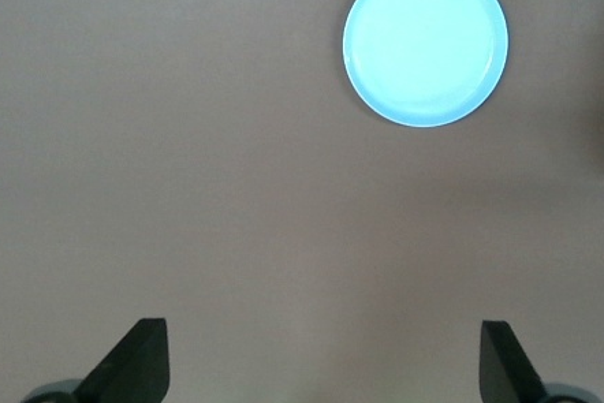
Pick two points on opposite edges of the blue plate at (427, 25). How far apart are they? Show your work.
Real size ≈ 18.6 cm
Edges: (343, 43), (507, 43)
Size in the image = 507 − 343 = 164 px
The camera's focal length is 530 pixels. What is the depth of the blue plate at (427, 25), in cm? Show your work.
Depth = focal length × real size / size in the image = 530 × 18.6 / 164 = 60.1 cm
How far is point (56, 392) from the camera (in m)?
0.109
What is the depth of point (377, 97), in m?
0.622
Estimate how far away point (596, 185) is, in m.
0.645
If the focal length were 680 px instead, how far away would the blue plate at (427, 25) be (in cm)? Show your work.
Depth = focal length × real size / size in the image = 680 × 18.6 / 164 = 77.1 cm
